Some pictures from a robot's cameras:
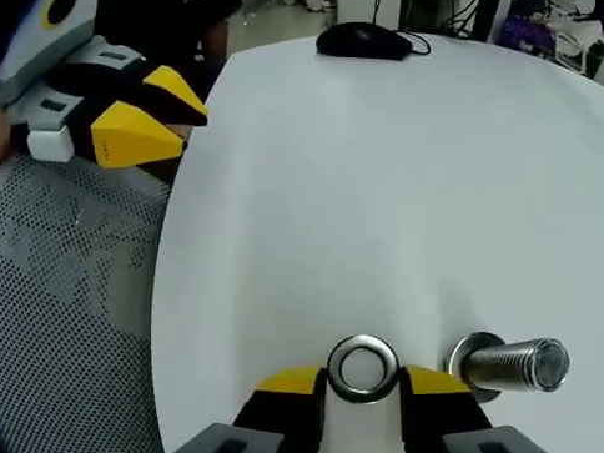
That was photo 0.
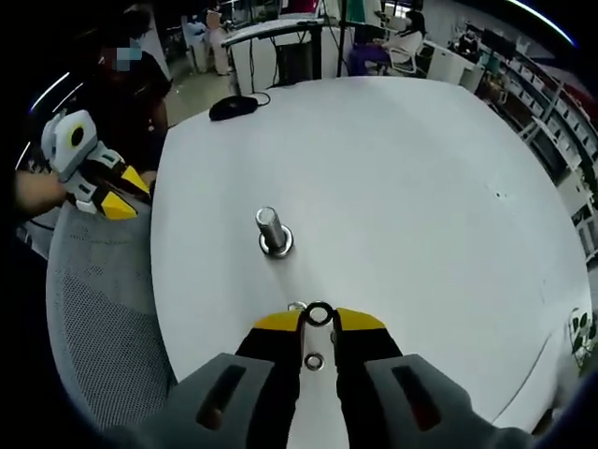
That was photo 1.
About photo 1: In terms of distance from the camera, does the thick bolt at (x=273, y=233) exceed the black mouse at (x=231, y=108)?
No
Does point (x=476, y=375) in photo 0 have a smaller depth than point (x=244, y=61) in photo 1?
Yes
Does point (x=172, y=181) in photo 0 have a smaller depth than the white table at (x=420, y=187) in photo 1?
Yes
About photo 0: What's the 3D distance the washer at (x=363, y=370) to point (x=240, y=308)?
0.08 metres
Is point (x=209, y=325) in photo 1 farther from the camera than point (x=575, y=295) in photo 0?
Yes
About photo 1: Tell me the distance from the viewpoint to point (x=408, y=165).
0.28 metres
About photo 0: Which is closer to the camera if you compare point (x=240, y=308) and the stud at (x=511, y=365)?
The stud at (x=511, y=365)
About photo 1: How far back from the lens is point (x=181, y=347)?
0.16 metres
